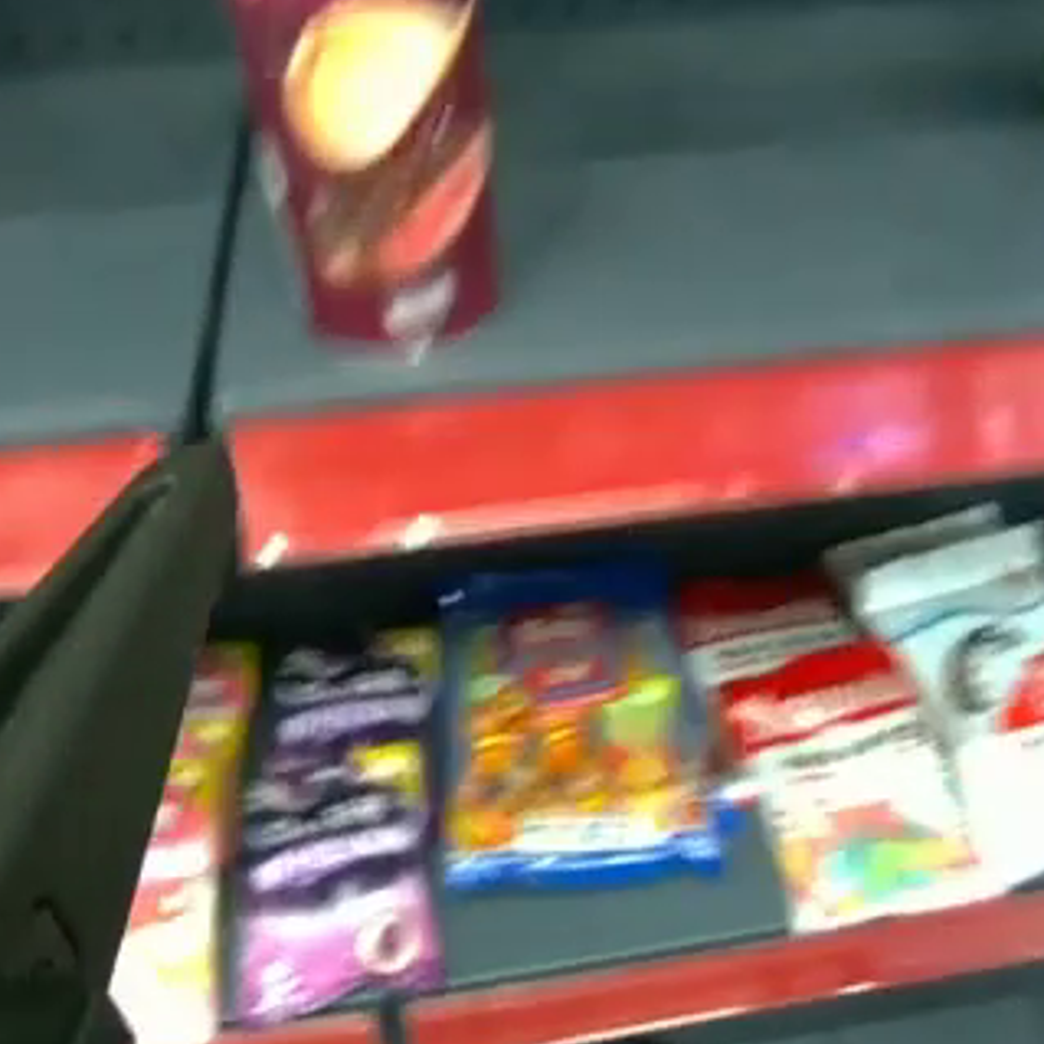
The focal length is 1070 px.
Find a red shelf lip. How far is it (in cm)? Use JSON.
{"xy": [427, 472], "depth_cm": 30.1}
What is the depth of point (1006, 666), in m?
0.68
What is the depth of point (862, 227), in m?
0.37
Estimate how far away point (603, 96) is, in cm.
46.3
